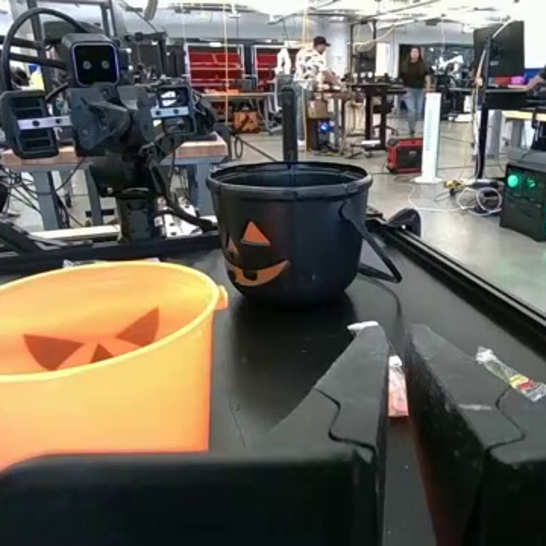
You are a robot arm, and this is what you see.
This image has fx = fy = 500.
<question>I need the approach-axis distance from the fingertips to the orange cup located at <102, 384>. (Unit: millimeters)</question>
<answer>90 mm.</answer>
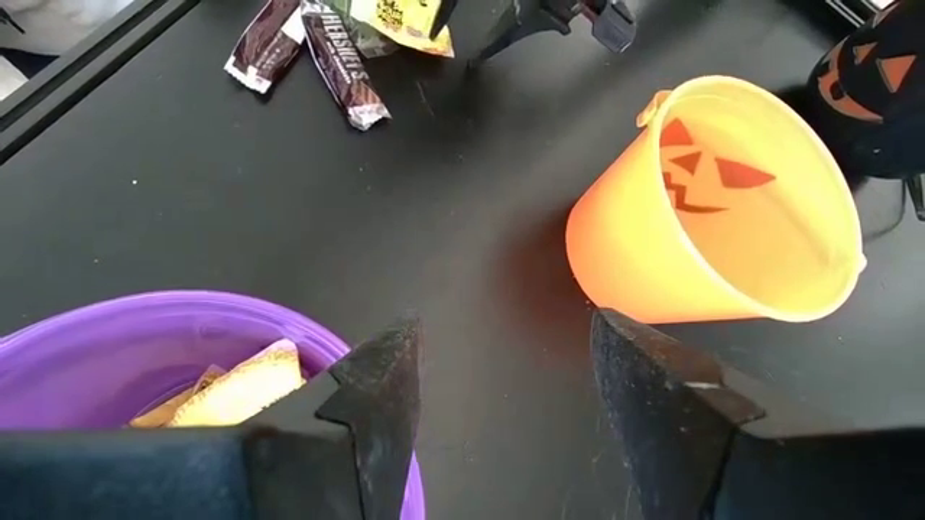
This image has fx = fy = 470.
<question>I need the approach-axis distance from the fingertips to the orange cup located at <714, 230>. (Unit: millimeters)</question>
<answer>241 mm.</answer>
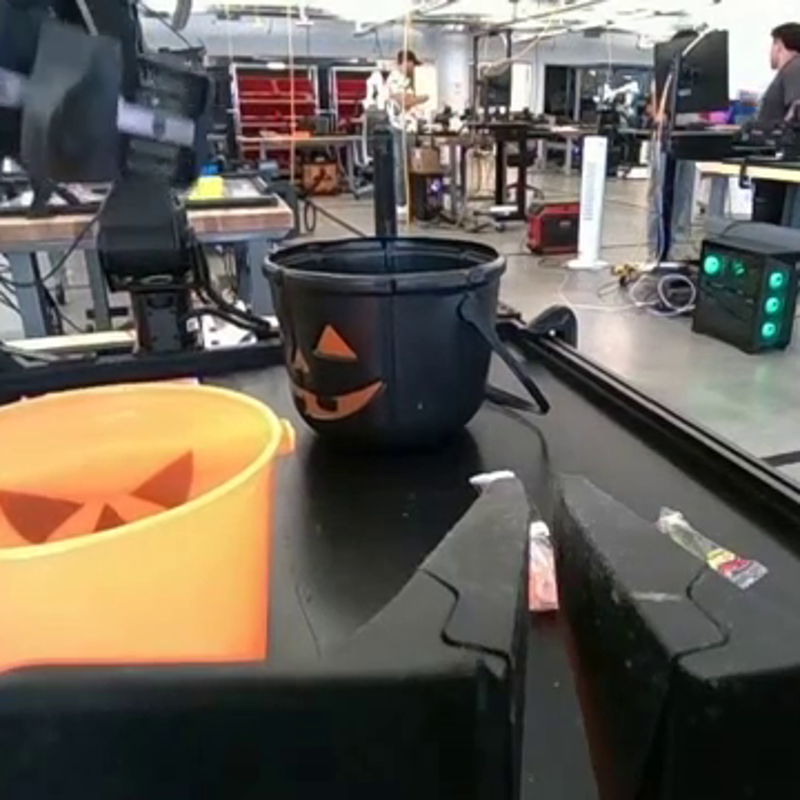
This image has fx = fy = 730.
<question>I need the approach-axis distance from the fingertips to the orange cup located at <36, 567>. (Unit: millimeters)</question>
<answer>81 mm.</answer>
